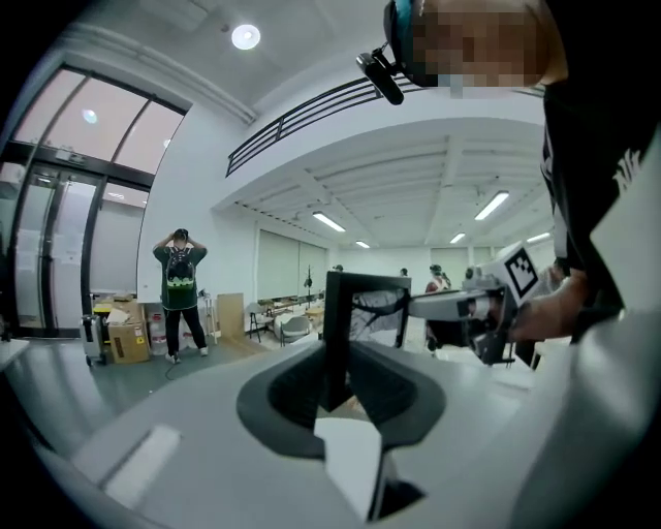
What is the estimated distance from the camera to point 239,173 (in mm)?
1984

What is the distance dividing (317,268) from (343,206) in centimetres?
308.7

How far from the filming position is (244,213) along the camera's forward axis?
3.055 meters

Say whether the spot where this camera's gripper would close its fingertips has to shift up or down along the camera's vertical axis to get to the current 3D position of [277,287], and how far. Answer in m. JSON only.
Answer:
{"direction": "down", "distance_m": 0.592}

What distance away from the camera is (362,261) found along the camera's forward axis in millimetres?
5673

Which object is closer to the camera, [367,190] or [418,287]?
[367,190]

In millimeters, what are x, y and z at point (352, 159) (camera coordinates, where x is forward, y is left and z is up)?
(1748, -219, 1329)

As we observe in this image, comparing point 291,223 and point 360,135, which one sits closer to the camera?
point 360,135

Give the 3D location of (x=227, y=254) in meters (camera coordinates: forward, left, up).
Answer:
(2.766, 2.160, 0.198)

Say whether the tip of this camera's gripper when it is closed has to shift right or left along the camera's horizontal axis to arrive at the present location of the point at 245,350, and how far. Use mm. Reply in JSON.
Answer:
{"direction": "left", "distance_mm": 1338}

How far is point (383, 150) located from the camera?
1545 millimetres

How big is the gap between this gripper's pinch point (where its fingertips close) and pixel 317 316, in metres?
4.156

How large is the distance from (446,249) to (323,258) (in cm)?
441.6

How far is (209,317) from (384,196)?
12.054 ft

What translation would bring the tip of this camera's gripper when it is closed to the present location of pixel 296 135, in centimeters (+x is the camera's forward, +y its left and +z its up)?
(135.4, 44.9, 153.3)

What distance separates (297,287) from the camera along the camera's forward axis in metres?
4.914

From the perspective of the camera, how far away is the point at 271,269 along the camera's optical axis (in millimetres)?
3950

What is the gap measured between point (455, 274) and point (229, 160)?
699.5 centimetres

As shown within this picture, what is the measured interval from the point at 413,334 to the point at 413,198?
123.52 inches

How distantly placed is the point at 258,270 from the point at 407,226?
4.194 m

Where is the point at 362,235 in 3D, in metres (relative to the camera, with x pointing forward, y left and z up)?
(4.888, -0.851, 0.944)

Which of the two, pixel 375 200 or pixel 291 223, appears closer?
pixel 375 200

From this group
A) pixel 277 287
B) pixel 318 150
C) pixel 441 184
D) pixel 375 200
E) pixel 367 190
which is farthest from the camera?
pixel 277 287

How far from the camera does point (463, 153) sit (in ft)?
4.325

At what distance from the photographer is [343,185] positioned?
235.5 cm

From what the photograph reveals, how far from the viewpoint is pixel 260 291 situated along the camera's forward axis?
11.892ft

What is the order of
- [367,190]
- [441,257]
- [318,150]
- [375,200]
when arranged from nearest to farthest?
1. [318,150]
2. [367,190]
3. [375,200]
4. [441,257]
